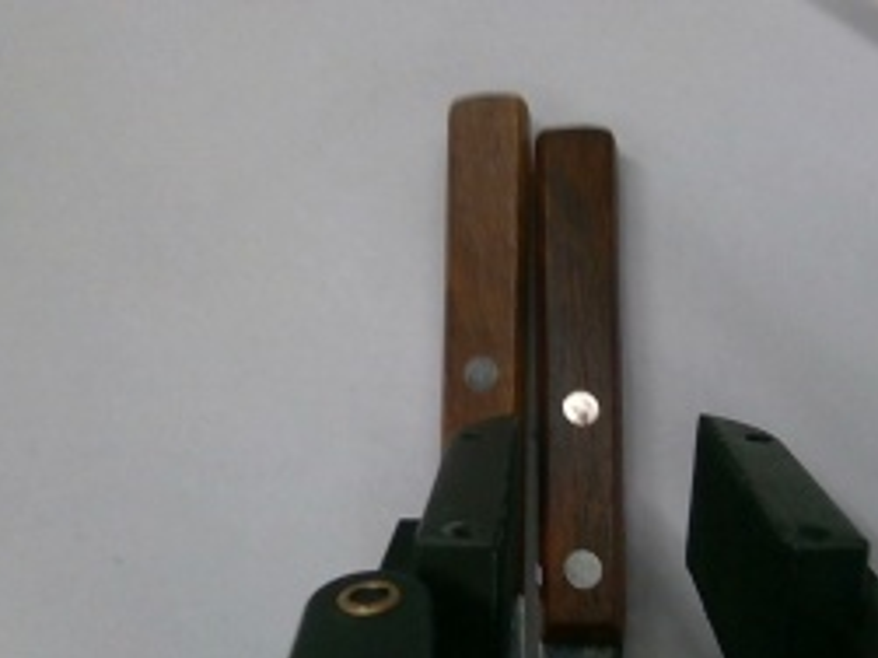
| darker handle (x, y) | (578,369) |
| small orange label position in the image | Can't see any small orange label |
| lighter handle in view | Yes |
